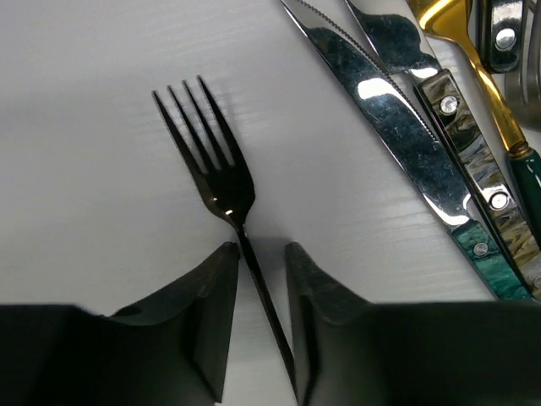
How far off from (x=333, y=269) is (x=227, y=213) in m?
0.06

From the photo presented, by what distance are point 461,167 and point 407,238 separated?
0.04m

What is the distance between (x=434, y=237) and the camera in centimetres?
14.8

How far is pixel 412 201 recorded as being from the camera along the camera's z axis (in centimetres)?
14.2

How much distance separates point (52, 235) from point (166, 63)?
94mm

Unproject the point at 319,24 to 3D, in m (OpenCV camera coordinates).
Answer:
(0.017, -0.067, 0.120)

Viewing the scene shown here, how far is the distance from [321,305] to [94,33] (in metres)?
0.13

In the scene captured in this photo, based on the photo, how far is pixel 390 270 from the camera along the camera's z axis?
153mm

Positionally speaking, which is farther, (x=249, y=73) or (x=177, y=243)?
(x=177, y=243)

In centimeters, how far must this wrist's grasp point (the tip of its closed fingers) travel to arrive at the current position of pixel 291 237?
1.4

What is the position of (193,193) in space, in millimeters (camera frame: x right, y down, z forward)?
(-34, -6, 142)

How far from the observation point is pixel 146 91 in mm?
129

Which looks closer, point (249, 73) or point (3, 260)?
point (249, 73)

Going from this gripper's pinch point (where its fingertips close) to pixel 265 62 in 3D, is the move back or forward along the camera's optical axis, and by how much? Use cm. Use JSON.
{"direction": "back", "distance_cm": 2.4}

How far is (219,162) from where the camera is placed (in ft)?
0.45

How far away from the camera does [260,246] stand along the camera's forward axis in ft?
0.49

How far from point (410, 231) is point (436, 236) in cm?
1.2

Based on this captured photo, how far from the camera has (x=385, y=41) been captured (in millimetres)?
121

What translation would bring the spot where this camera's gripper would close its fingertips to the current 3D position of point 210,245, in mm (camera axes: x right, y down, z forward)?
(-23, 1, 1)

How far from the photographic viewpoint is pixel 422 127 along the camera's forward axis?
0.13 m

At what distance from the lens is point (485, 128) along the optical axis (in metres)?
0.13

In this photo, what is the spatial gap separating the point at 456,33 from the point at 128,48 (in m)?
0.12

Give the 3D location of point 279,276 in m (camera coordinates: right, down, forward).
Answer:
(0.003, 0.032, 0.155)

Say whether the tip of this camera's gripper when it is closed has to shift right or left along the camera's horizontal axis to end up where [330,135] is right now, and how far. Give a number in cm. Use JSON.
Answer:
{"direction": "right", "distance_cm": 2.9}

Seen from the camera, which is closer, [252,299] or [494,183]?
[494,183]
